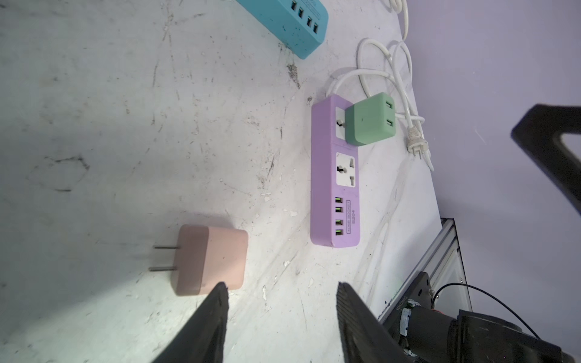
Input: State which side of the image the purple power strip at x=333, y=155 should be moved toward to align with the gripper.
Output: Left
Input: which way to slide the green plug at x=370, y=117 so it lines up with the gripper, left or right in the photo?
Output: Left
